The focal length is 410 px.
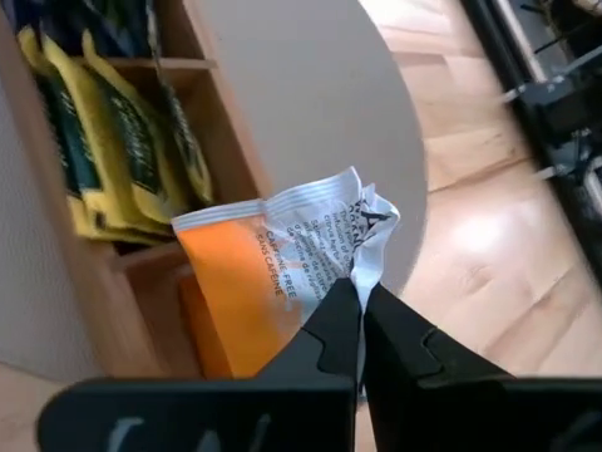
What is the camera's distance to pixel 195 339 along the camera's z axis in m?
0.182

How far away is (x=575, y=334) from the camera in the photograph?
413 mm

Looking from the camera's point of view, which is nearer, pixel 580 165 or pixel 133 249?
pixel 133 249

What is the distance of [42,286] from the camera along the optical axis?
0.536 feet

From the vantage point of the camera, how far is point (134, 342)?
131mm

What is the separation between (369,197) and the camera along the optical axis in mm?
113

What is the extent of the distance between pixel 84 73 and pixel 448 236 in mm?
286

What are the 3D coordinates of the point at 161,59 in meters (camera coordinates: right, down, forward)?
(-0.057, -0.068, 0.168)

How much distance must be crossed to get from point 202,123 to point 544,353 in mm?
365

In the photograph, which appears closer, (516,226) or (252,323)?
(252,323)

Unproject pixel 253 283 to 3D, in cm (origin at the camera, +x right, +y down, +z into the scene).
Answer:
(-1.3, 1.5, 11.0)

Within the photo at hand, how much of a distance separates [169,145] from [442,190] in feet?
0.852

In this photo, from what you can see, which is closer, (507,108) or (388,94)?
(388,94)

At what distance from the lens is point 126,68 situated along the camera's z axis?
0.154m

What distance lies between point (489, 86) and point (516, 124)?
0.060m

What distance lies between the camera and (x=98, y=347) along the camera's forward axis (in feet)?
0.512

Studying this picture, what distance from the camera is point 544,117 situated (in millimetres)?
487

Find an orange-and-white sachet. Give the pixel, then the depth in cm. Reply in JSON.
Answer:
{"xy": [274, 256], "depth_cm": 11.2}
